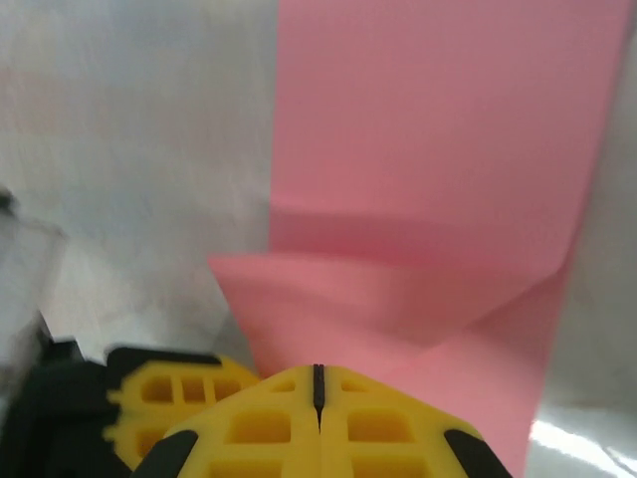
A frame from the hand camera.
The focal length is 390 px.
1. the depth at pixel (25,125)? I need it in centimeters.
Somewhere near 28.1 cm.
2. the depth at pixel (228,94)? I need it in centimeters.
Somewhere near 15.3 cm.
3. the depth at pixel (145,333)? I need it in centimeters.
Somewhere near 21.1 cm.
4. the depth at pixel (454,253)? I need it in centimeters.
Somewhere near 10.8 cm.
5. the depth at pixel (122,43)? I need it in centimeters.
Somewhere near 19.3 cm.
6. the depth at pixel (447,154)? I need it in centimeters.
Somewhere near 10.6 cm.
